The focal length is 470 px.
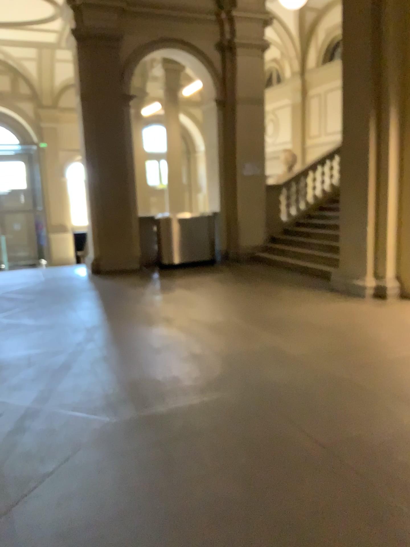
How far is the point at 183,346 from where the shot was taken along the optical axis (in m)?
4.38

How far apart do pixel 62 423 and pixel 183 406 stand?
0.80 m

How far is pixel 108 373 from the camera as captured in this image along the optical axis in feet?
12.4

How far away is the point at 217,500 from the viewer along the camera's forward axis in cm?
221

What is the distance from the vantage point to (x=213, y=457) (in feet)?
8.40

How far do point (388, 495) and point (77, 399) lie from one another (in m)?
2.11

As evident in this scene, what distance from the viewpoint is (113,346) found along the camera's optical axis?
442 centimetres

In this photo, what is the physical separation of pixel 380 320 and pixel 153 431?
3.01 m

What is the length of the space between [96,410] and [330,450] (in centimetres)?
155

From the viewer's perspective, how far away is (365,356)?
3.94 meters

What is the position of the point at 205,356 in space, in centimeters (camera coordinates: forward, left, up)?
(410, 1, -75)

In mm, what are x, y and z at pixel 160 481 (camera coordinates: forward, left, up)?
(2365, 232, -1058)

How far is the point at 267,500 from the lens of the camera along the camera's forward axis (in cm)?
219

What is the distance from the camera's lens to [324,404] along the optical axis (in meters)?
3.13

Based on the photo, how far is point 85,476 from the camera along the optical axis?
7.96ft

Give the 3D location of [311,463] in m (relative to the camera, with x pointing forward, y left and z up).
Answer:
(2.47, -0.56, -1.01)
